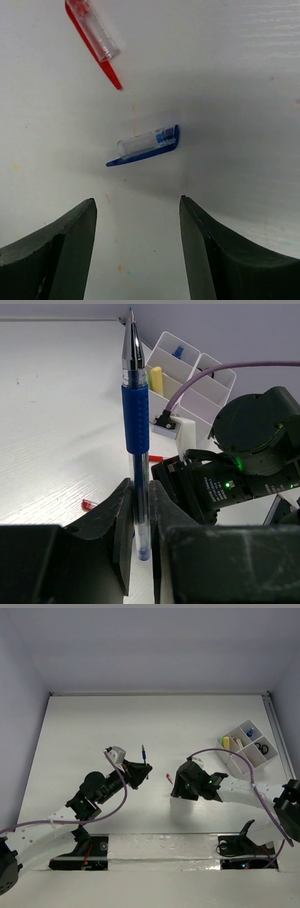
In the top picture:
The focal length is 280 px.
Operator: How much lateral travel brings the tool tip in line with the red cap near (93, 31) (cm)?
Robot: Measured left/right from the fingertips, the red cap near (93, 31) sits 2.1 centimetres left.
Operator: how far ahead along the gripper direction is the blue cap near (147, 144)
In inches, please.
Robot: The gripper's remaining advance to be level with the blue cap near (147, 144) is 1.1 inches.
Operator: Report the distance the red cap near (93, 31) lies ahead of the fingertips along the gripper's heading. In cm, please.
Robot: Projected onto the approach axis, the distance from the fingertips to the red cap near (93, 31) comes to 5.9 centimetres.
